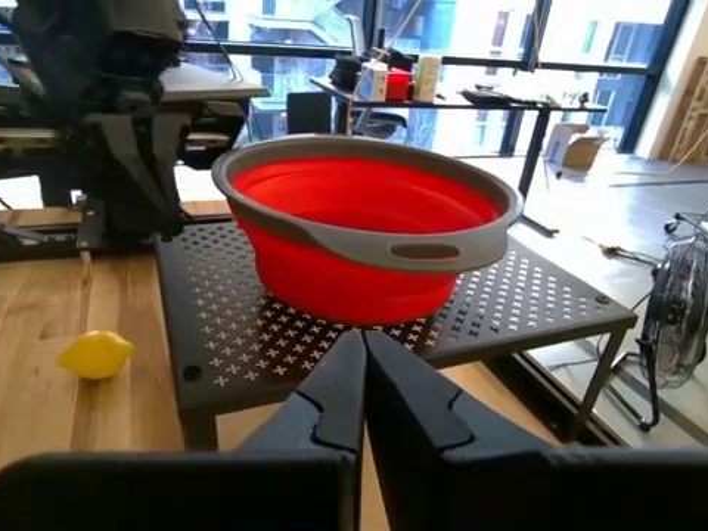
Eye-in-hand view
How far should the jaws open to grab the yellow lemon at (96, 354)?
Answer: approx. 4.6 centimetres
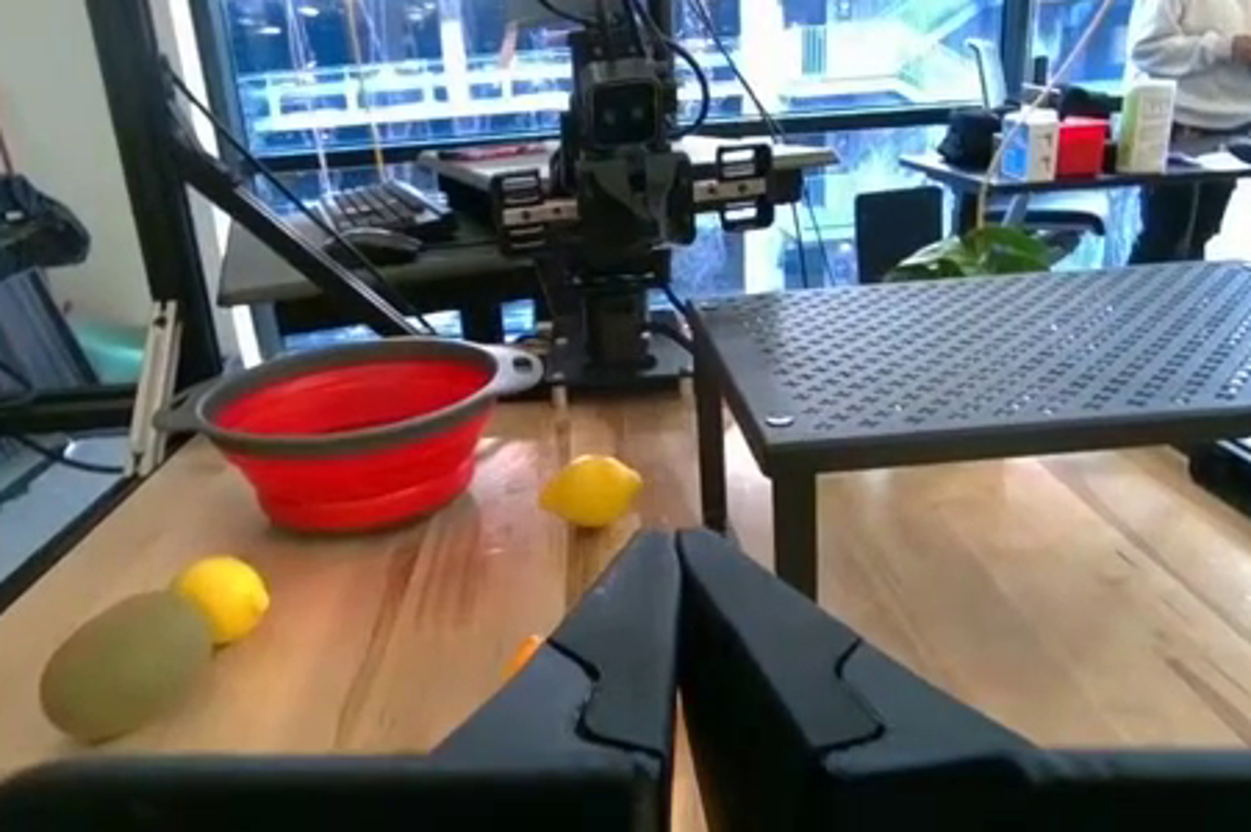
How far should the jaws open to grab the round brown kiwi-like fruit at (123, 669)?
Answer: approx. 4.8 centimetres
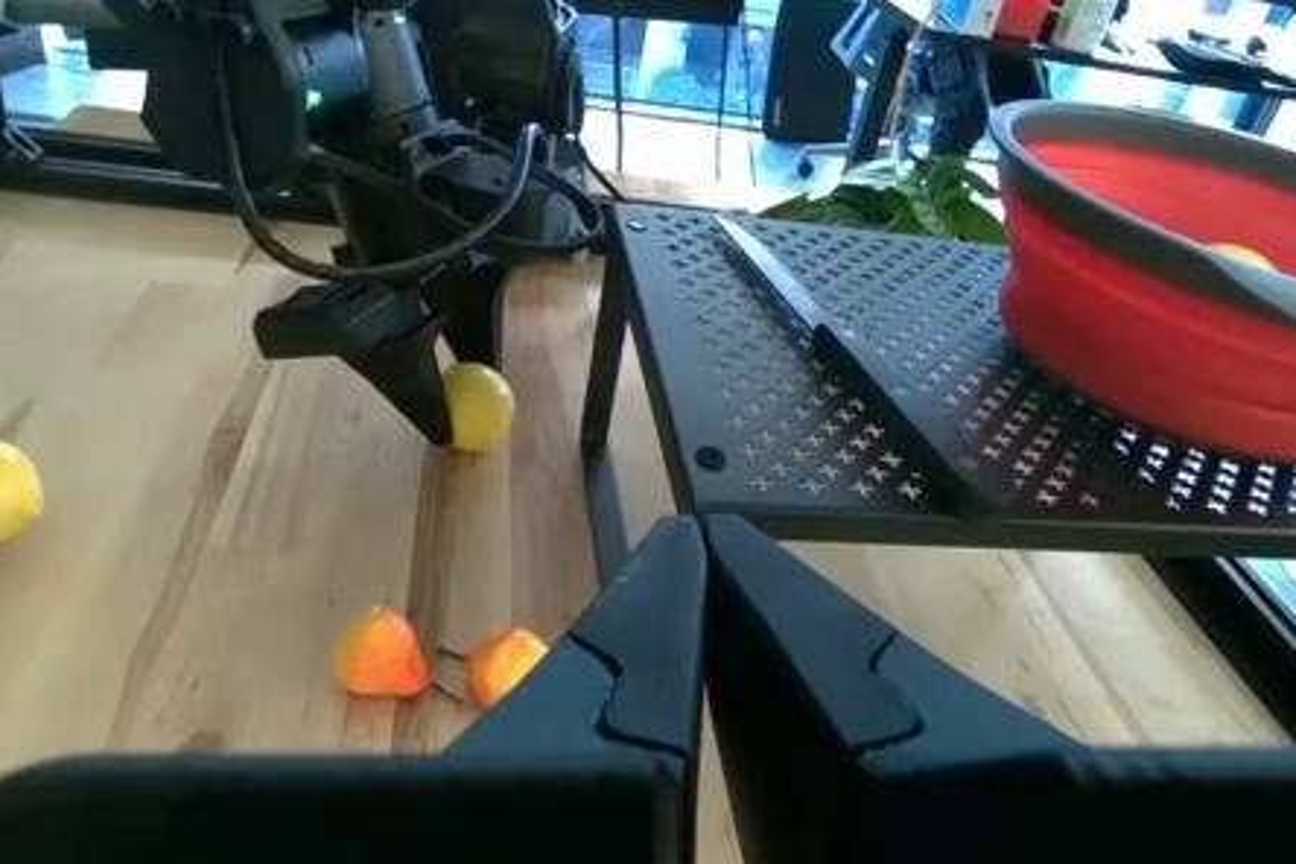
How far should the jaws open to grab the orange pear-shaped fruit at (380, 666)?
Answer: approx. 3.1 centimetres
